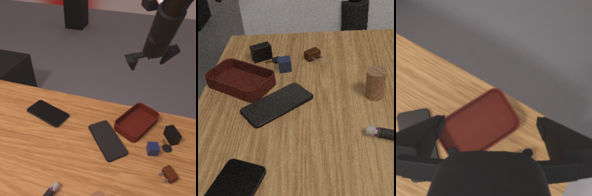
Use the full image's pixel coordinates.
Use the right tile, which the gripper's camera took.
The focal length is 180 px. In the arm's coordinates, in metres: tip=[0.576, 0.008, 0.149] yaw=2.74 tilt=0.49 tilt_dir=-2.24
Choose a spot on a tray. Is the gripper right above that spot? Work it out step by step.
Tray: pixel (480, 123)
Where the gripper would land: (476, 119)
Gap right in the picture ~ 0.008 m
Gap up in the picture ~ -0.009 m
Picture right, in the arm's axes = (cos(yaw), sin(yaw)) = (cos(2.74), sin(2.74)) = (-0.920, 0.391)
Picture up, in the arm's axes = (-sin(yaw), cos(yaw)) = (-0.391, -0.920)
Move = gap right * picture right + gap up * picture up = 0.008 * (-0.920, 0.391) + (-0.009) * (-0.391, -0.920) = (-0.004, 0.011) m
Goal = tip + move = (0.576, 0.008) + (-0.004, 0.011) = (0.572, 0.019) m
Length of the move = sqrt((-0.004)**2 + 0.011**2) = 0.012 m
Lined up (within 0.02 m)? 0.012 < 0.02, so yes
